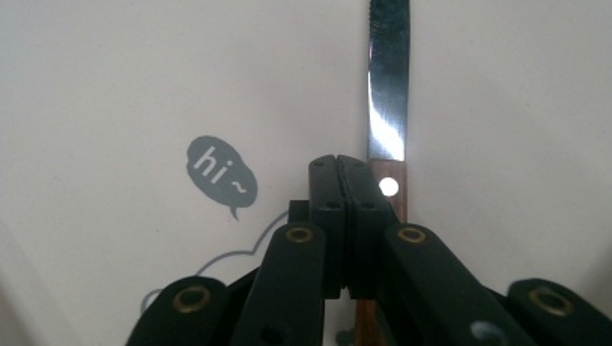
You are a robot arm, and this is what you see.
Is the steel blade at (387,92) less than 20 cm away from where the picture was taken? Answer: yes
If you measured straight from the surface at (200,206) to the steel blade at (387,92) with a ruler, what would you get? [cm] Roughly is fine. Number only. Answer: 8
I need to know: is the surface at (38,340) nearer the camera than the surface at (415,12) is? Answer: yes
I want to know how far the surface at (200,206) is from the camera. [cm] Roughly is fine. Number only. Answer: 11
